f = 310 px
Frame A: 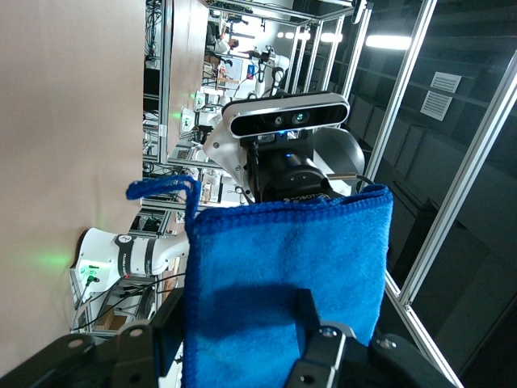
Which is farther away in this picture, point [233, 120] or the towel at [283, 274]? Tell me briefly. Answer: Point [233, 120], by depth.
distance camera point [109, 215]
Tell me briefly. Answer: That's 113.3 centimetres.
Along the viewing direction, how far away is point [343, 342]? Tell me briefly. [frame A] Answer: About 11.0 centimetres from the camera.
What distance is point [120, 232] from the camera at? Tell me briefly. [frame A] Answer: 130.7 centimetres from the camera.
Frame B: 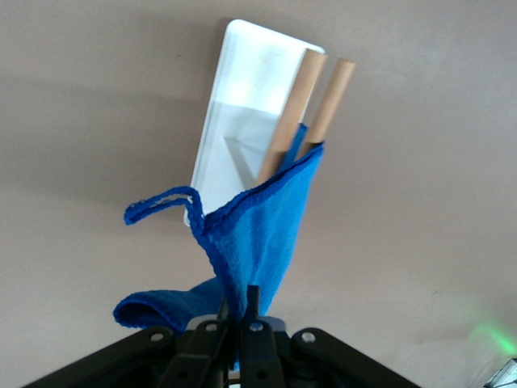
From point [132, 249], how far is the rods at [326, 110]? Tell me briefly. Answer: ~30.1 centimetres
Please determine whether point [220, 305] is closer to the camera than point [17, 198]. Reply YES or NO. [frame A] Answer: YES
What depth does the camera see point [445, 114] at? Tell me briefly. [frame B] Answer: About 42.4 centimetres.
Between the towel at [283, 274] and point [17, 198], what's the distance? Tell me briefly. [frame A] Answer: It's about 65.5 centimetres.
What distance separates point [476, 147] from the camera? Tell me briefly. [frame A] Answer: Depth: 90.8 centimetres.
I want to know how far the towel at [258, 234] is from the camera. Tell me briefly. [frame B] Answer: That's 16.9 centimetres.
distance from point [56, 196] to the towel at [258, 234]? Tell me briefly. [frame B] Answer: It comes to 28.6 centimetres.
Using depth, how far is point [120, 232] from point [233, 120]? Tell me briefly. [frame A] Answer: ~121.3 centimetres
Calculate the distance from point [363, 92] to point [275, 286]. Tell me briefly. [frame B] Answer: About 27.2 centimetres, straight-line.
